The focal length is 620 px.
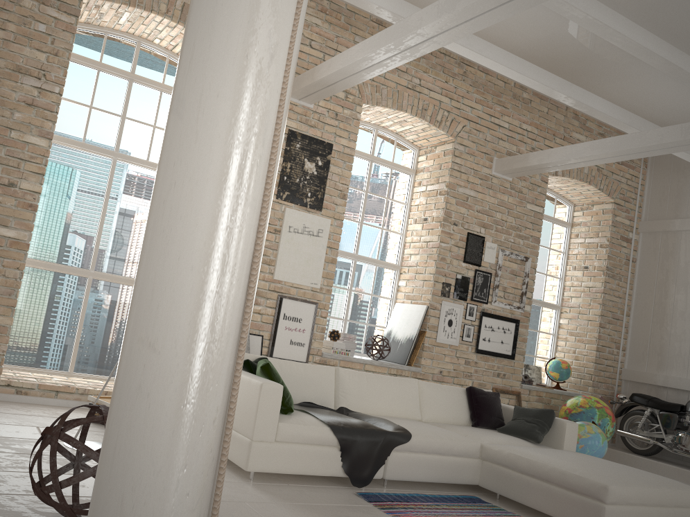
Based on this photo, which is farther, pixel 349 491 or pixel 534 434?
pixel 534 434

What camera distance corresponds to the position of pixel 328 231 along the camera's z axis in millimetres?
6897

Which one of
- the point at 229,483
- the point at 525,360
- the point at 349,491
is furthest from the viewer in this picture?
the point at 525,360

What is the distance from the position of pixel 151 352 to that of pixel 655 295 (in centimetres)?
994

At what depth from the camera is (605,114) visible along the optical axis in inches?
300

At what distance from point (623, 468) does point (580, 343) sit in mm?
4899

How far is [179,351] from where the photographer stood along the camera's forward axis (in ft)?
3.51

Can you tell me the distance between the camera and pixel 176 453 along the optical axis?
3.47 feet

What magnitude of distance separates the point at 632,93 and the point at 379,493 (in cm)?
654

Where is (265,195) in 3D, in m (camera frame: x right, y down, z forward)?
(-0.15, -0.12, 1.17)

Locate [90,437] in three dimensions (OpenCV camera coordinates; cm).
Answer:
(-187, 133, 437)

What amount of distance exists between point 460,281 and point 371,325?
1.24m

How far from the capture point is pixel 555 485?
4696 millimetres

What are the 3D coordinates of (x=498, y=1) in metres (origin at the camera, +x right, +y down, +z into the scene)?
(1.03, -1.76, 4.39)

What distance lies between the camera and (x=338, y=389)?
541 centimetres

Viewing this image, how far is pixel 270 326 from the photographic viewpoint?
6.51 m

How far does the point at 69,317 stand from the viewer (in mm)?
5976

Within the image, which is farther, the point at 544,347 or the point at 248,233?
the point at 544,347

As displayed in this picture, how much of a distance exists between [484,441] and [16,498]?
369 cm

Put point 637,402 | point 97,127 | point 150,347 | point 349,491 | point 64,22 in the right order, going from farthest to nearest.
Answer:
point 637,402 → point 97,127 → point 64,22 → point 349,491 → point 150,347

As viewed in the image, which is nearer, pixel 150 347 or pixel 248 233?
pixel 150 347

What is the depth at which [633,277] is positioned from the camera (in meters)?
10.0

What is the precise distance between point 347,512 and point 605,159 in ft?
17.0
